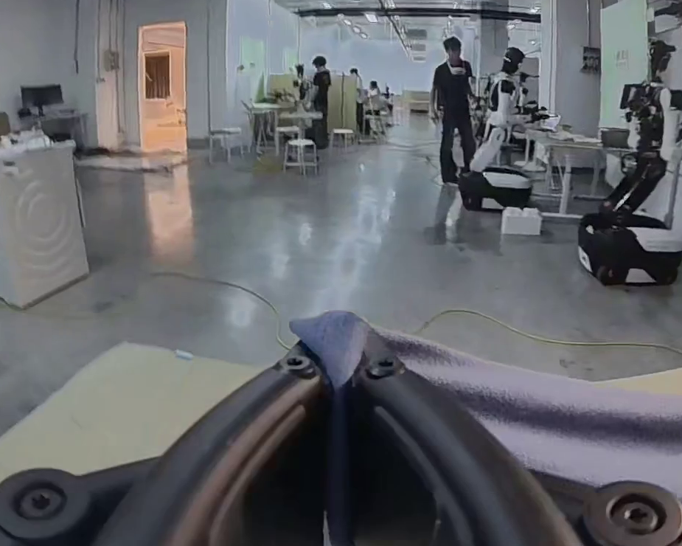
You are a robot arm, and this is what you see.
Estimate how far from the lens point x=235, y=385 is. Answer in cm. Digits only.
95.3
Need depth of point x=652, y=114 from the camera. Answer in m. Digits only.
1.911
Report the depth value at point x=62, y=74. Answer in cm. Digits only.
574.2
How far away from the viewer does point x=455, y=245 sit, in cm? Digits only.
307.6
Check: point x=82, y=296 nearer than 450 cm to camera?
yes
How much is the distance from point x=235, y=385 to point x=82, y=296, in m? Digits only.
1.733
